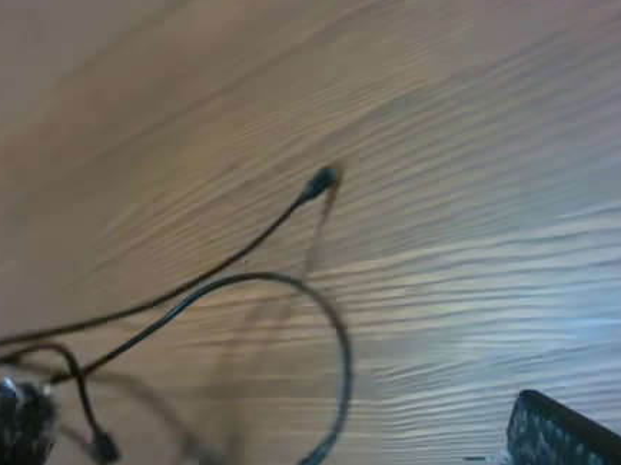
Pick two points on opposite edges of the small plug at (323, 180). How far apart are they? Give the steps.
Real size ≈ 3.7 cm
Opposite edges: (301, 202), (335, 169)
Size in the image = √((335 - 301)² + (202 - 169)²) = 47 px
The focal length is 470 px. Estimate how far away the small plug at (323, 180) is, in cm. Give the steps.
Distance from the camera = focal length × real size / size in the image = 470 × 3.7 / 47 = 37.0 cm
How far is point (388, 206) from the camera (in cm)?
32.5
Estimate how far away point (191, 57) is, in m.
0.509
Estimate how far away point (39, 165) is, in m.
0.651
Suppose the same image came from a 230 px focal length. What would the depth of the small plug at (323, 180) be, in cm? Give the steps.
Distance from the camera = focal length × real size / size in the image = 230 × 3.7 / 47 = 18.1 cm
